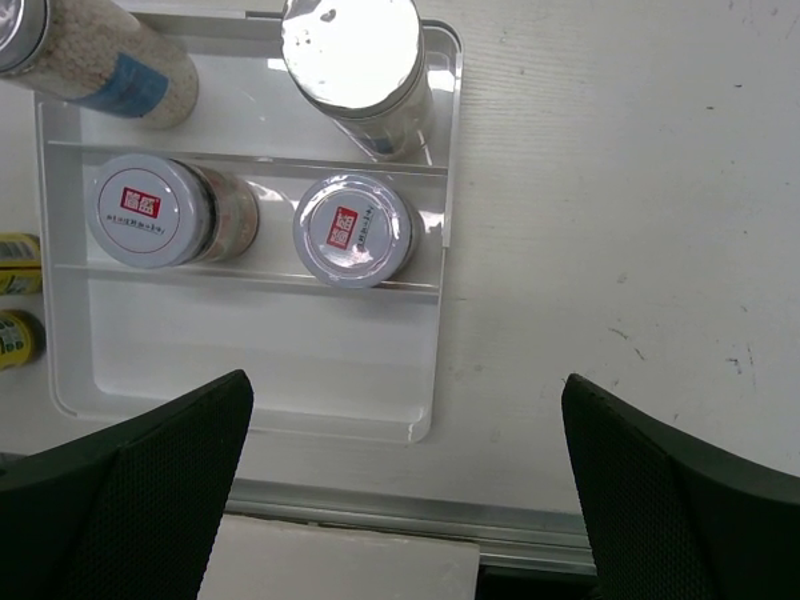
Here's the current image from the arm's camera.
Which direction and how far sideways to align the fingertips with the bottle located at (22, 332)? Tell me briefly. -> For the bottle located at (22, 332): 29.1 centimetres left.
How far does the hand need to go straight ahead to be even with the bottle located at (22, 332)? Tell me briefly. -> Roughly 15.2 centimetres ahead of the tips.
